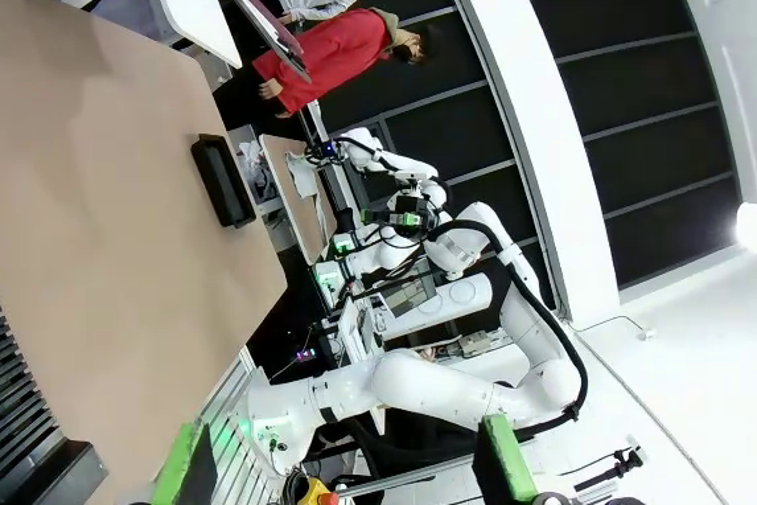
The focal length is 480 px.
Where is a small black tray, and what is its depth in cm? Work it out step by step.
Location: (212, 155)
Endpoints: (205, 135), (241, 225)
Size in pixels = √((241 - 205)² + (225 - 135)²) = 97 px
Real size ≈ 18.7 cm
Depth = focal length × real size / size in pixels = 480 × 18.7 / 97 = 92.5 cm
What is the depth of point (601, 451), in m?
2.982
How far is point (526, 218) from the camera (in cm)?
472.0
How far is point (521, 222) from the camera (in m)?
4.737
